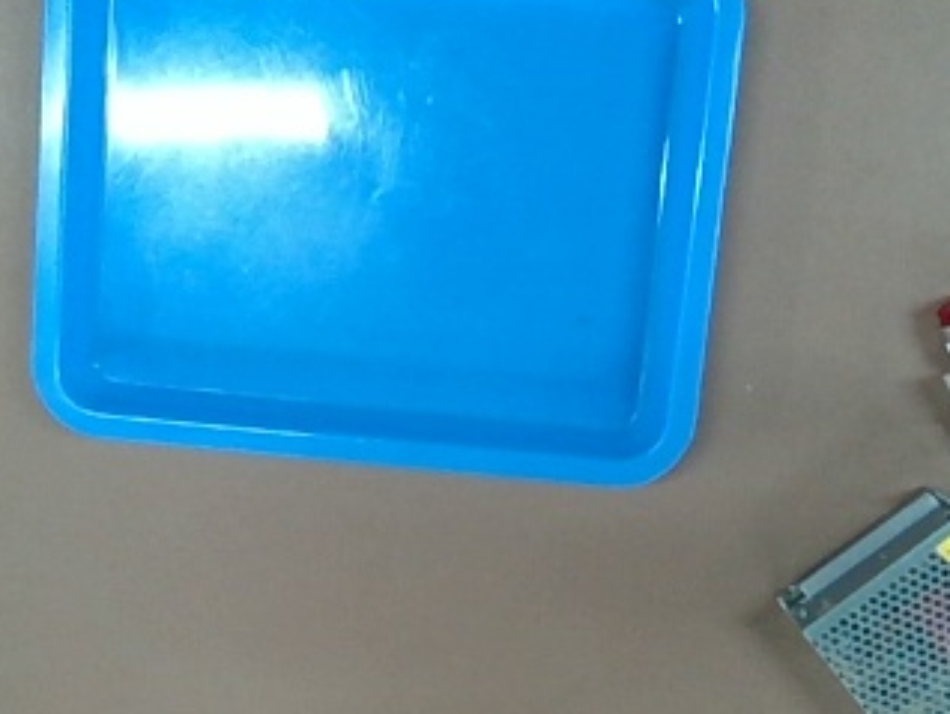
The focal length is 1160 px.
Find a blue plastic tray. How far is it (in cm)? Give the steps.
Position in the image: (386, 171)
Edges: (39, 161), (721, 215)
Size in the image = √((721 − 39)² + (215 − 161)²) = 684 px
Actual size ≈ 33.5 cm
Depth = focal length × actual size / size in the image = 1160 × 33.5 / 684 = 56.8 cm
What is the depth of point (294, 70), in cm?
58.2
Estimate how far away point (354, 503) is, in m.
0.615
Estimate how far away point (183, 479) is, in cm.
61.6
